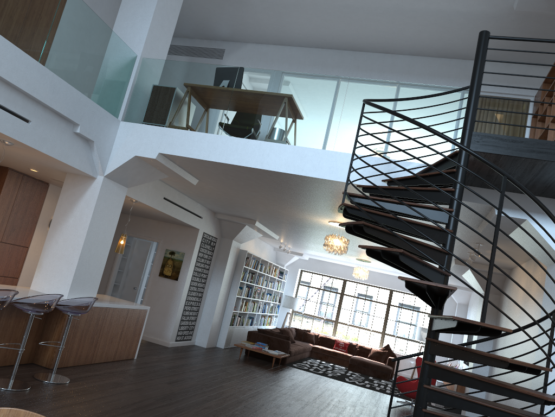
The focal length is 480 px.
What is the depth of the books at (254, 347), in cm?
1085.2
